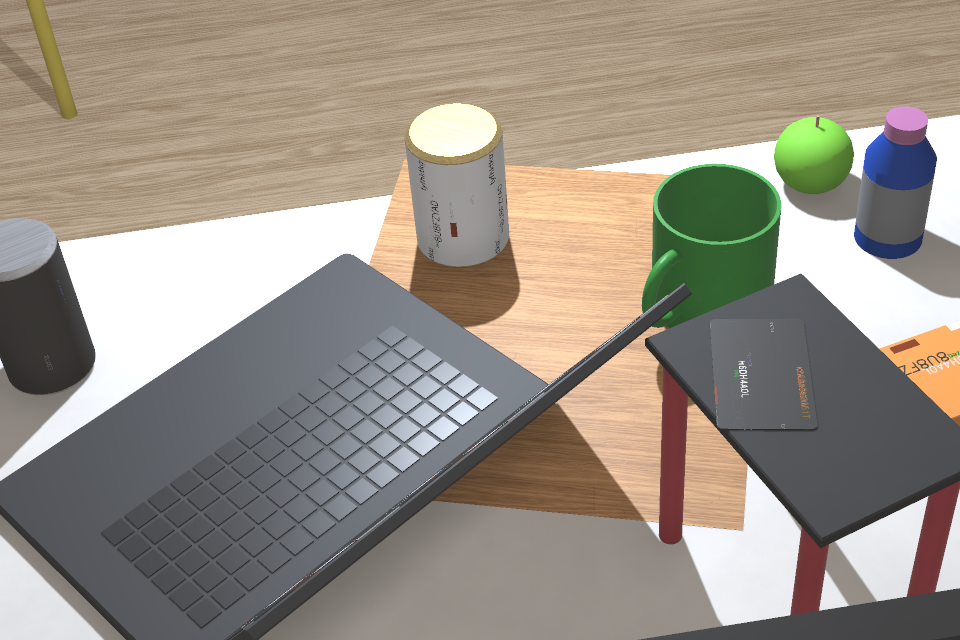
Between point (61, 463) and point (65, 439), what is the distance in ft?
0.07

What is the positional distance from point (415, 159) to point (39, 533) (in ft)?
1.24

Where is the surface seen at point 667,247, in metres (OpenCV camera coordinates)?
(0.133, -0.052, 1.079)

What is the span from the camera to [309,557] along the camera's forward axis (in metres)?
0.98

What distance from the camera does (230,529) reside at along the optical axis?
3.287 feet

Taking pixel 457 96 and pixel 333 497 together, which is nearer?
pixel 333 497

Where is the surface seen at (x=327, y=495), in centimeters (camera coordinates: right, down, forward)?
(-10.2, 11.8, 101.7)

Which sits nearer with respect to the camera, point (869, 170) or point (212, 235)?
point (869, 170)

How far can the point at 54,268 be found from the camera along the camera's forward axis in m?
1.06

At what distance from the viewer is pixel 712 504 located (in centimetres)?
100.7

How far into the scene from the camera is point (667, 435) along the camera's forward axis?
0.92 m

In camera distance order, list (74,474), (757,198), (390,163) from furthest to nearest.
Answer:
1. (390,163)
2. (757,198)
3. (74,474)

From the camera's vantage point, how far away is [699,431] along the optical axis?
41.51 inches

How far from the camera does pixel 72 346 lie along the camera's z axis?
1.10 metres

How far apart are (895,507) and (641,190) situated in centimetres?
51.4

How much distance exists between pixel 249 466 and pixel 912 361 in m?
0.46

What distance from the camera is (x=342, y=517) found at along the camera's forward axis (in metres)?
1.00

